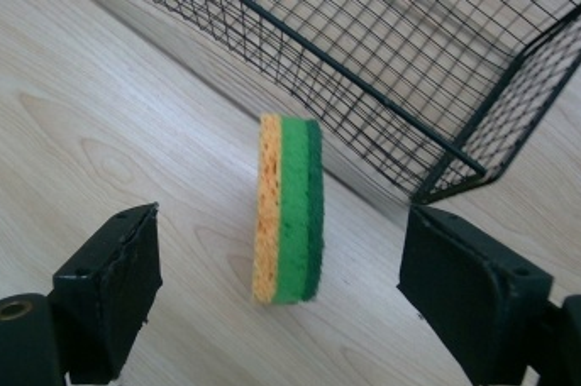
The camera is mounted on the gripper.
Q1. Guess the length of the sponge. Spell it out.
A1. eight centimetres

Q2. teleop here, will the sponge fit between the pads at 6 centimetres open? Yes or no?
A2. yes

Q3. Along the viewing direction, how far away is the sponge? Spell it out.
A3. fourteen centimetres

